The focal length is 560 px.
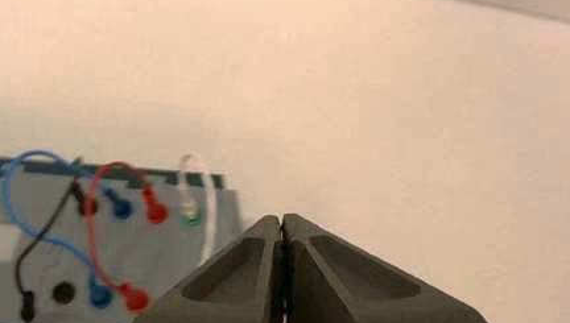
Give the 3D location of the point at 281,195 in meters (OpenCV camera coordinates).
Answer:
(-0.004, 0.027, 0.458)

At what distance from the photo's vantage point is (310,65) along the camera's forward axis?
52.4 centimetres

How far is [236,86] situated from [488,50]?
23.7cm

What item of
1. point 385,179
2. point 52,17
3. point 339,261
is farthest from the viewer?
point 52,17

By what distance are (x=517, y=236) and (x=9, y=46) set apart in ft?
1.616

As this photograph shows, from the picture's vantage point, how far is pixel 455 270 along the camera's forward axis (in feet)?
1.403

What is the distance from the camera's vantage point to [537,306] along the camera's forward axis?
16.33 inches

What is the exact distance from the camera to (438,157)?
475 millimetres

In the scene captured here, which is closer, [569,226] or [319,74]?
[569,226]

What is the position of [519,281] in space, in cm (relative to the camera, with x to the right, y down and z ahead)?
(16.9, 8.7, 42.3)

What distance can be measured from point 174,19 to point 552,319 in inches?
16.47

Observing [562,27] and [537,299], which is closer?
[537,299]

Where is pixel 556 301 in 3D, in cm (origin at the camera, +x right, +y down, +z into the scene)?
(19.2, 9.9, 41.6)

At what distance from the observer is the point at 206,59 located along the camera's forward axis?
52.9 cm

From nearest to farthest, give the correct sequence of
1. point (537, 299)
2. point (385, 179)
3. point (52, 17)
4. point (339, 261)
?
point (339, 261)
point (537, 299)
point (385, 179)
point (52, 17)

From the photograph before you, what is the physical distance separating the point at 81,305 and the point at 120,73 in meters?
0.259

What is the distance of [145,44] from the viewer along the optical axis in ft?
1.766

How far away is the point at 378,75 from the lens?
0.518 m

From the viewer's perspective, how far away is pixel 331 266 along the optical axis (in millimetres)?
106

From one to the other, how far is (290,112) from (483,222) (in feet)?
0.593

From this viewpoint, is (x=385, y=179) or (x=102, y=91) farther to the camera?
(x=102, y=91)

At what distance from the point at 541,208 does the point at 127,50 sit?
1.281 feet

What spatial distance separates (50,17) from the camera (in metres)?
0.558
